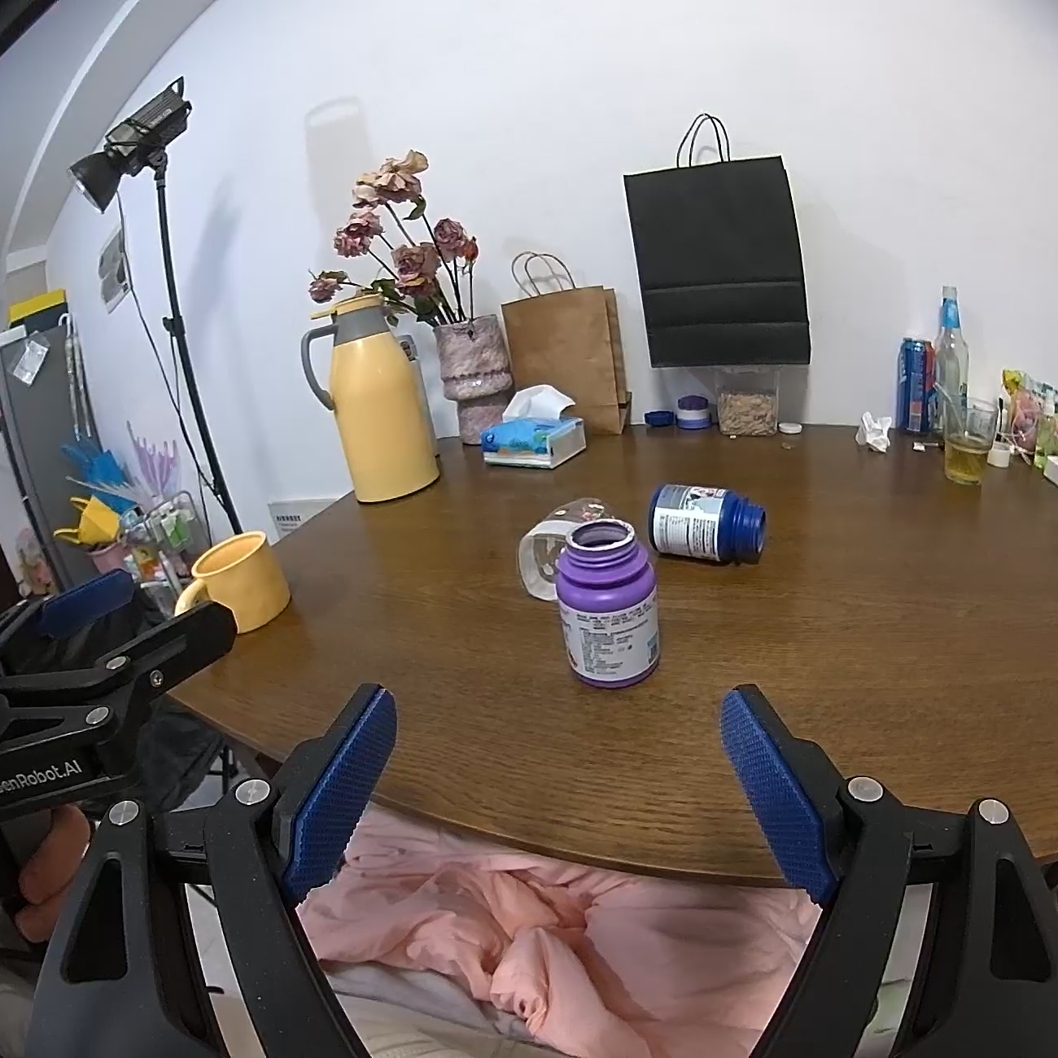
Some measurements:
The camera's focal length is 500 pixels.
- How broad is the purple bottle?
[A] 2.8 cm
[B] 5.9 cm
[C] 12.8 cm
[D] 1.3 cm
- [B]
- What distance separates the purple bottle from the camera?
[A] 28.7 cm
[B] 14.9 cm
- [A]
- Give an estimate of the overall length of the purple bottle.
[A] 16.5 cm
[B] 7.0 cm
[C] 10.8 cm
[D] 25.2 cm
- [C]
